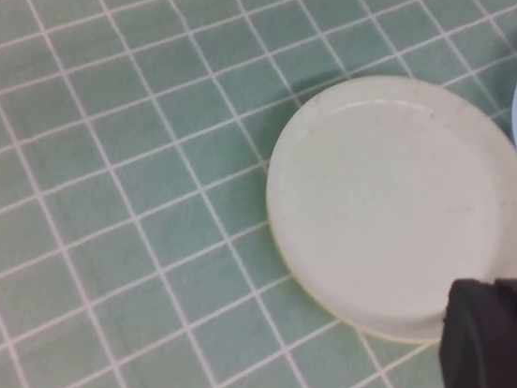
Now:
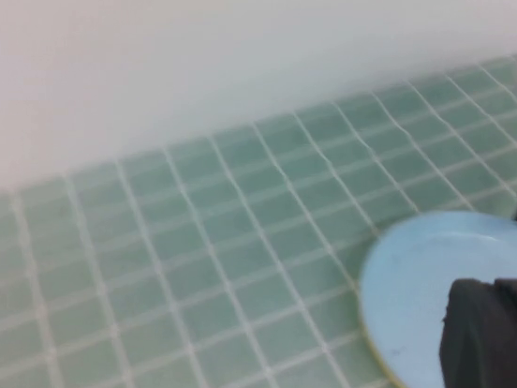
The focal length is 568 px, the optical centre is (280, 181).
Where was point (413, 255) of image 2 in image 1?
[335, 130]
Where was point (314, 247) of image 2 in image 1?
[218, 118]
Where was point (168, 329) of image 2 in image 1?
[39, 222]
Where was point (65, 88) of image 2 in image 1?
out of view
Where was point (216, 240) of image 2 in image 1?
[95, 105]
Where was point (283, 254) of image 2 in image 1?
[180, 125]
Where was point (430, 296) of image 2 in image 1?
[351, 181]
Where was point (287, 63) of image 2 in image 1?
out of view
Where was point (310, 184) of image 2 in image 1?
[214, 29]
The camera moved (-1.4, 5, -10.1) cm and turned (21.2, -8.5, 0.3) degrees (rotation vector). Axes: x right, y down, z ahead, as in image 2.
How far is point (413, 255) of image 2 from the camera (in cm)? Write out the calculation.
Same point in image 1: (335, 130)
Lens distortion: small
With the camera's turn undone = (335, 130) rotated by (-21.2, 8.5, -0.3) degrees = (427, 346)
Disparity in y = 346 − 255 = 91 px
Pixels from centre = 346 − 181 = 165 px
Depth = (focal length × move down − pixels from centre × move ahead) ÷ disparity = (568 × 5 − 165 × (-10.1)) ÷ 91 = (2840 − (-1666.5)) ÷ 91 = 4506.5 ÷ 91 = 49.5 cm
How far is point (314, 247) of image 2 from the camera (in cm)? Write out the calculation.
Same point in image 1: (218, 118)
Lens distortion: small
With the camera's turn undone = (218, 118) rotated by (-21.2, 8.5, -0.3) degrees = (303, 332)
Disparity in y = 332 − 247 = 85 px
Pixels from centre = 332 − 181 = 151 px
Depth = (focal length × move down − pixels from centre × move ahead) ÷ disparity = (568 × 5 − 151 × (-10.1)) ÷ 85 = (2840 − (-1525.1)) ÷ 85 = 4365.1 ÷ 85 = 51.4 cm
